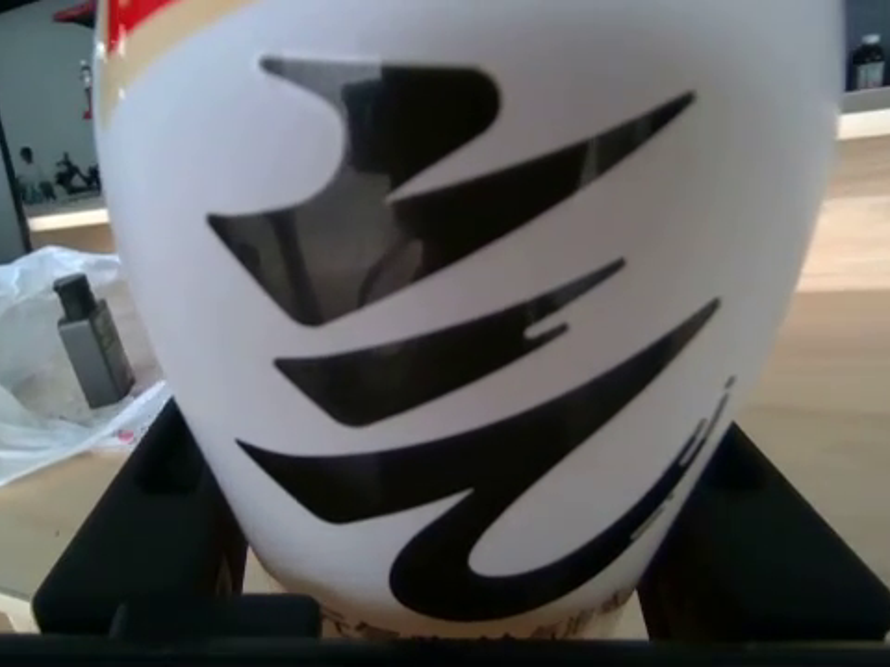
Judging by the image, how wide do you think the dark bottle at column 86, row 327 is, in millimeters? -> 53mm
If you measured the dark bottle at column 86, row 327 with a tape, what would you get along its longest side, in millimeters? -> 138mm
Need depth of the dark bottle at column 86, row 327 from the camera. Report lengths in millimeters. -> 618mm
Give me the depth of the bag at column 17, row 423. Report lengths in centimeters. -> 61cm
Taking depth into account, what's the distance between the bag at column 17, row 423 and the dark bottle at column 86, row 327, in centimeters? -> 12cm
